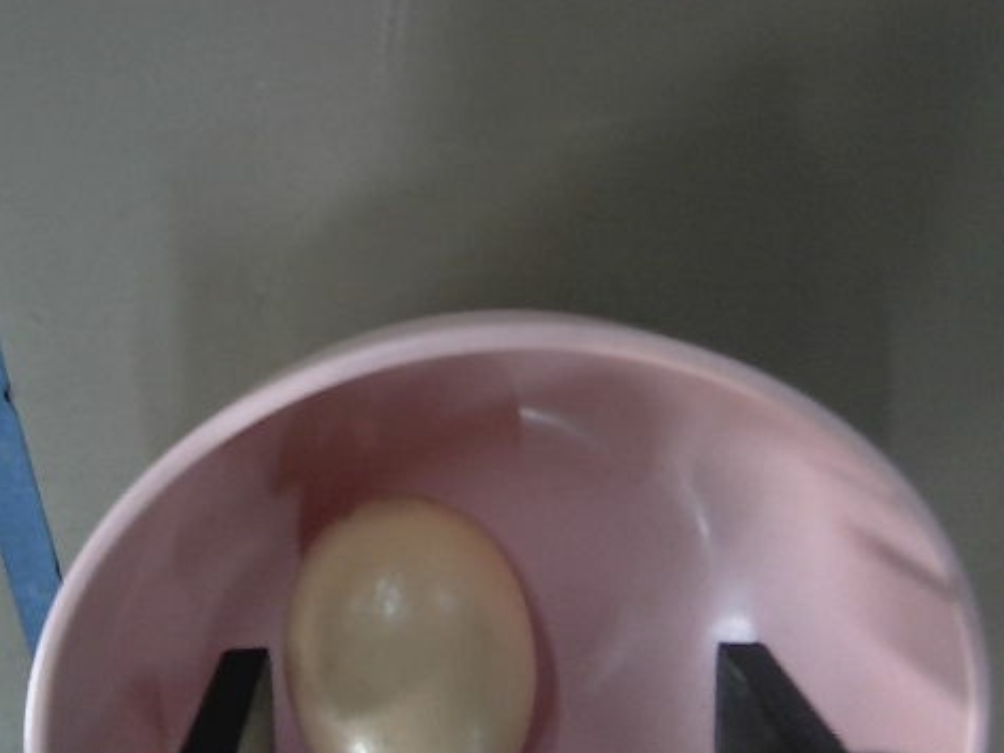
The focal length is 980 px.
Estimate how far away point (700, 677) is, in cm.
17.8
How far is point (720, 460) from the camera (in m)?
0.155
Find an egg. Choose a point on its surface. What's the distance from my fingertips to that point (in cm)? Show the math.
Where the fingertips would meet: at (488, 690), depth ≈ 16.0 cm
Egg: at (409, 651), depth ≈ 15.8 cm
Ahead = object depth - fingertip depth = 15.8 - 16.0 = -0.2 cm
Right of the fingertips ≈ -1.3 cm
Down from the fingertips ≈ -0.7 cm
Distance = √(ahead² + right² + down²) = √((-0.2)² + (-1.3)² + (-0.7)²) = 1.5 cm
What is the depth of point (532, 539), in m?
0.178
